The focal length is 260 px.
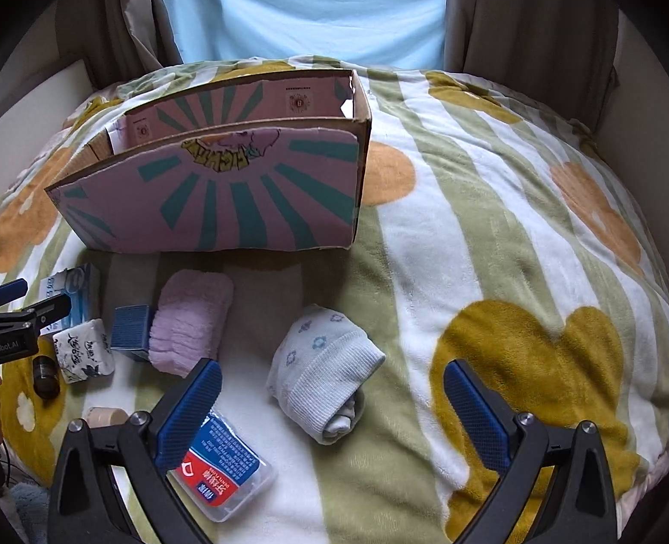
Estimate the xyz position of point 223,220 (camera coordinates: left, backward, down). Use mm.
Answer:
(80, -177, -38)

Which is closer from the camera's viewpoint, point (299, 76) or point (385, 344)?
point (385, 344)

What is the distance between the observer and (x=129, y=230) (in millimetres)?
181

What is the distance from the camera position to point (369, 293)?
20.2 centimetres

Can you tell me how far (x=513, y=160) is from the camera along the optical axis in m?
0.30

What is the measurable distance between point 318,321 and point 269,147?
0.10m

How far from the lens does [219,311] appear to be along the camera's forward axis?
167 mm

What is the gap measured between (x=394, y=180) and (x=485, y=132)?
281mm

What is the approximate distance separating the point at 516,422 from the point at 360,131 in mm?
147

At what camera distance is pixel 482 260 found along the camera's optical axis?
188mm

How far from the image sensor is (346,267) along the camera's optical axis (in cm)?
21.2

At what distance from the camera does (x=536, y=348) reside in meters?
0.15

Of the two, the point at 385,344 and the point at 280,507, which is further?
the point at 385,344

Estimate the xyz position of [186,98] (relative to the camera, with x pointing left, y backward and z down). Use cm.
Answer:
(17.7, -23.1, -21.3)

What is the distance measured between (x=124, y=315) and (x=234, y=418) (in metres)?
0.11

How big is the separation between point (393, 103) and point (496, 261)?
0.42 m

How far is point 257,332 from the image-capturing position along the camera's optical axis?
18.2 centimetres

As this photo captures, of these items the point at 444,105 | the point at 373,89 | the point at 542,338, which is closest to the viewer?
the point at 542,338

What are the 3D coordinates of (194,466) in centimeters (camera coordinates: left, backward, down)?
(7.7, -10.0, 10.5)

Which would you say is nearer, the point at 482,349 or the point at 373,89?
the point at 482,349

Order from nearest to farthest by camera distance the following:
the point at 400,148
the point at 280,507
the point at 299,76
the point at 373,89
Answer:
1. the point at 280,507
2. the point at 299,76
3. the point at 400,148
4. the point at 373,89

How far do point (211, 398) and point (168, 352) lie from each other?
0.08 metres

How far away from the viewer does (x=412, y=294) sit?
19.8 cm
